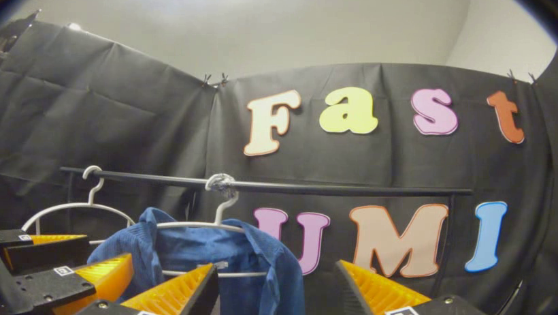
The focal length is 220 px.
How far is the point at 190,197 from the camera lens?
905 millimetres

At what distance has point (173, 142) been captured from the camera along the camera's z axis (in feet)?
2.979

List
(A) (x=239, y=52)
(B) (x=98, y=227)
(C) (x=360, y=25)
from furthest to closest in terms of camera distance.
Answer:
(A) (x=239, y=52) > (C) (x=360, y=25) > (B) (x=98, y=227)

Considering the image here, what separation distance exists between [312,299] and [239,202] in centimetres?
52.8

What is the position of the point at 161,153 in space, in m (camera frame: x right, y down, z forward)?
(-0.504, -0.031, 0.833)

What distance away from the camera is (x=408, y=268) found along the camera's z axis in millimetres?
538

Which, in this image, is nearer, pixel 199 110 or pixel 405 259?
pixel 405 259

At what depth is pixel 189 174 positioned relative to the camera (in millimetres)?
914

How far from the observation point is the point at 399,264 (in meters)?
0.552

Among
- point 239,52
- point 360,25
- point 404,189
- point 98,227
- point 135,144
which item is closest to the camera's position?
point 404,189

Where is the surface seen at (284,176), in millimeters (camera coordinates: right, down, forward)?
(20, 85, 833)

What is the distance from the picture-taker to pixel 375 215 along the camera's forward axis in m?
0.622

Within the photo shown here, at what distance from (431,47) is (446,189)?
41.85 inches

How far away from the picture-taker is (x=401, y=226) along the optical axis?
1.946 feet

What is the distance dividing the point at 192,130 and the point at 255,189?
32.41 inches

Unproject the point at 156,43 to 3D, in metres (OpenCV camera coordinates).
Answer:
(-0.877, -0.979, 1.195)

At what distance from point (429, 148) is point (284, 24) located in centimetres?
117.8

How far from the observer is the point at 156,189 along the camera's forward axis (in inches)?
29.85

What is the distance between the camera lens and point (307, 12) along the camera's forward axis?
3.590 ft

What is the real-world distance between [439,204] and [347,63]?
858mm

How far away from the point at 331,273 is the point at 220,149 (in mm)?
789

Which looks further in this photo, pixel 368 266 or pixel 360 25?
pixel 360 25

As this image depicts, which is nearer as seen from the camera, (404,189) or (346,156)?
(404,189)
